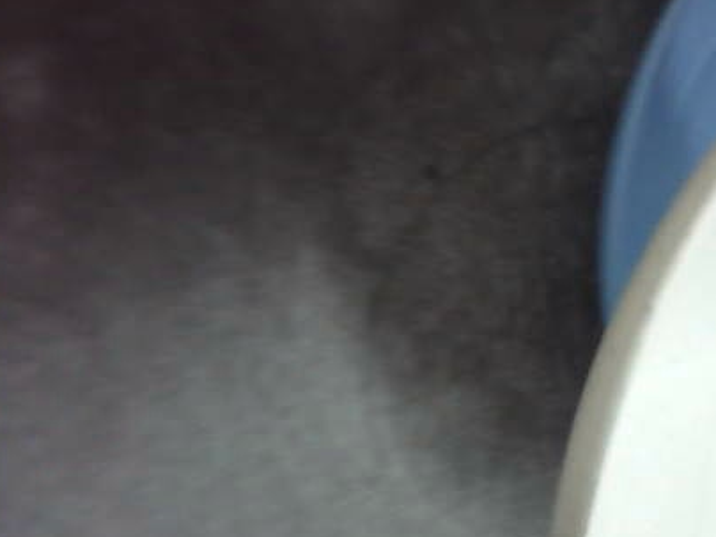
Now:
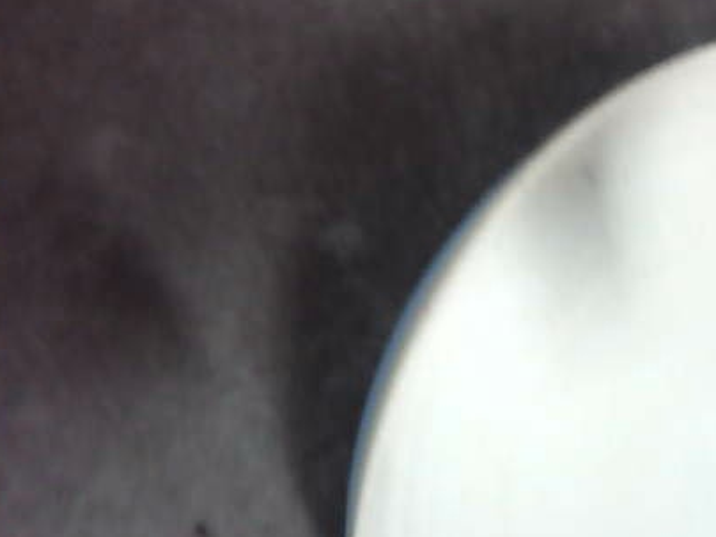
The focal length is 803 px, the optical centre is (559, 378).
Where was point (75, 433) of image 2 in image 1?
[354, 36]
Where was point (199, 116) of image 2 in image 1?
out of view
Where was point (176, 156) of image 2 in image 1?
out of view
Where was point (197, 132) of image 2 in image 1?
out of view
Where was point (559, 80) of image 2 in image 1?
out of view
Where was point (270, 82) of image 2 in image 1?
out of view
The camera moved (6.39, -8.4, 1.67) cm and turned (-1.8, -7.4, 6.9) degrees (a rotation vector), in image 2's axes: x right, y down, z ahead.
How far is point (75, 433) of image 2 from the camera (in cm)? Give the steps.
In image 1: (354, 36)
Lens distortion: small
Corrected for the turn = (354, 36) rotated by (1.8, 7.4, -6.9) degrees = (419, 36)
Shift in y = 36 − 433 = -397 px
Pixels from centre = 36 − 378 = -342 px
Depth = (focal length × move down − pixels from centre × move ahead) ÷ shift = (803 × (-8.4) − (-342) × 1.67) ÷ (-397) = (-6745.2 − (-571.14)) ÷ (-397) = -6174.06 ÷ (-397) = 15.6 cm
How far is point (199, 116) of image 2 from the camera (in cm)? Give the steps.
In image 1: out of view, so can't triangulate
Depth ≈ 15.5 cm
